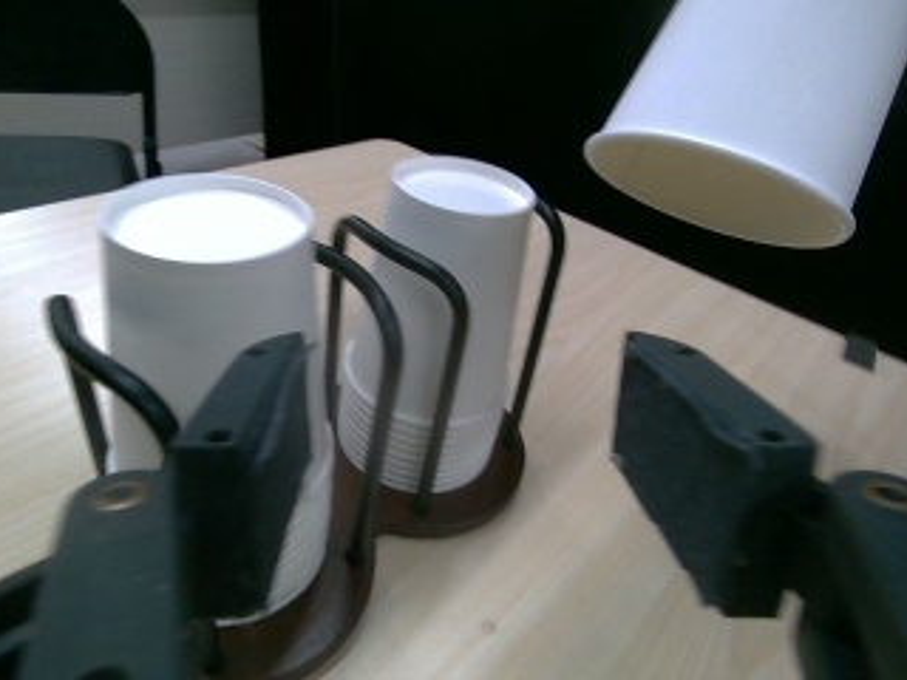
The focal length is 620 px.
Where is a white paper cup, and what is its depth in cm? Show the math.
Position in the image: (735, 140)
Opposite edges: (644, 58), (876, 134)
Apparent span = sqrt((876 - 644)**2 + (134 - 58)**2) = 244 px
Actual span ~ 6.5 cm
Depth = focal length * actual span / apparent span = 620 * 6.5 / 244 = 16.5 cm
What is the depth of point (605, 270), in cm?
50.1
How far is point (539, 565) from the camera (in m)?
0.267
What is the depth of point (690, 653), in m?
0.242
